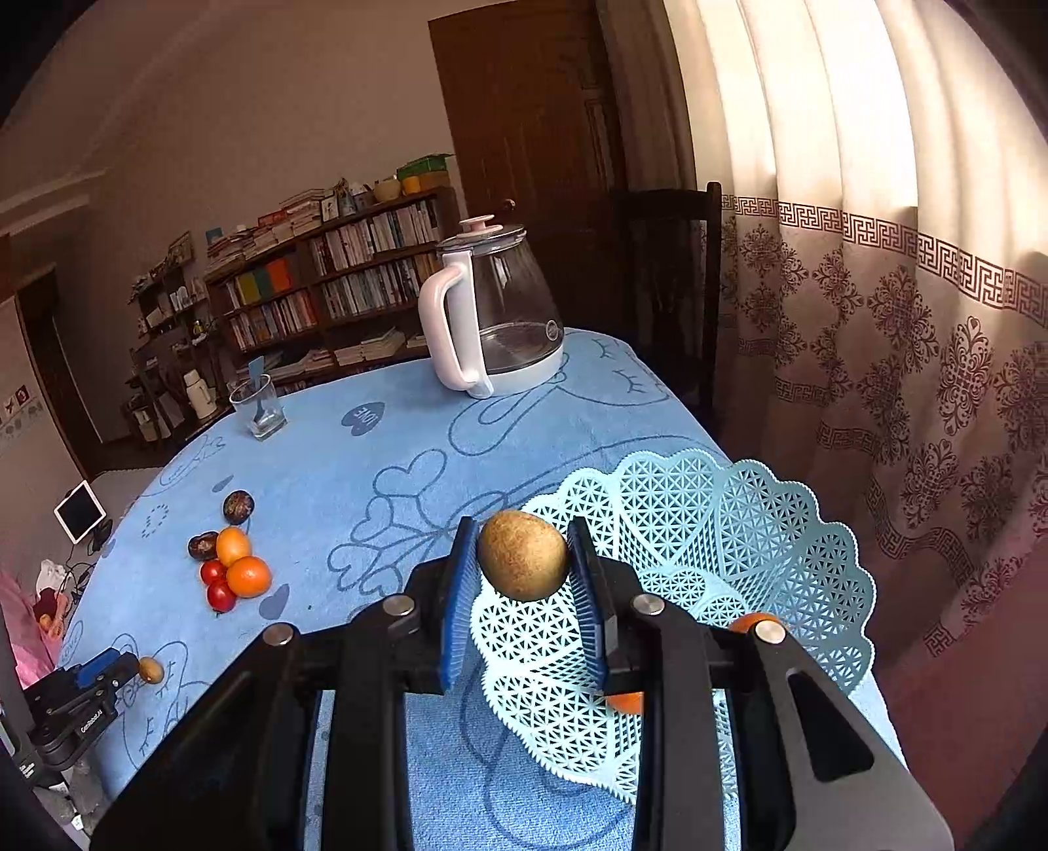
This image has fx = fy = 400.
To push the orange fruit located at (249,577) away from the round brown fruit located at (522,550), which side of the orange fruit located at (249,577) does my hand go on, left or right, from the camera's view?
right
If the round brown fruit located at (522,550)'s image x-coordinate (increasing rightward) were mistakenly reported using the orange fruit located at (249,577)'s, would the value be too small or too large?
too small
